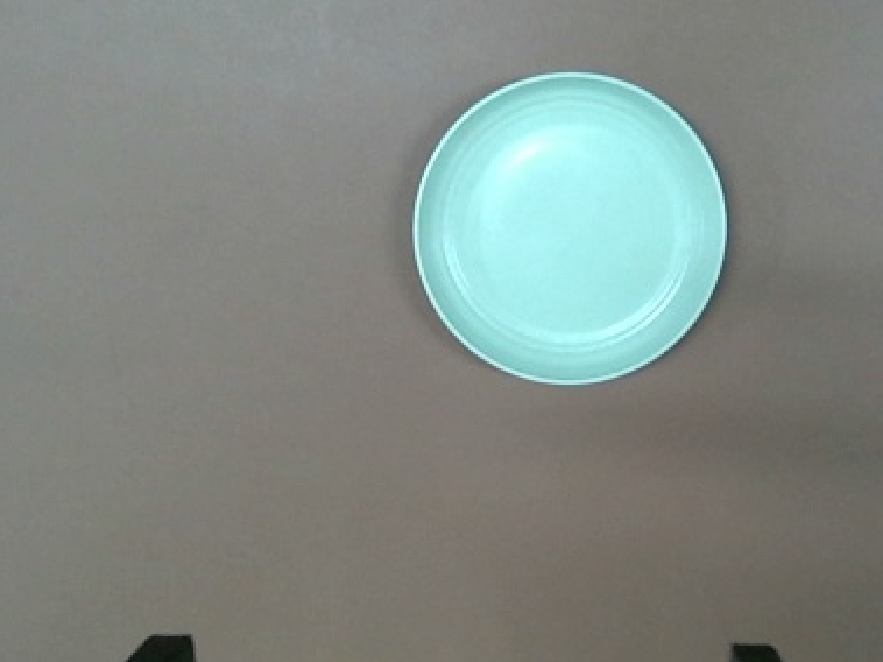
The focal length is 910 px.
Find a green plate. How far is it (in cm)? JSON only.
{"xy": [569, 227], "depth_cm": 59.9}
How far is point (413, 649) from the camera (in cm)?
68.0
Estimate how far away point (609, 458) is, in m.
0.639
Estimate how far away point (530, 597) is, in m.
0.667
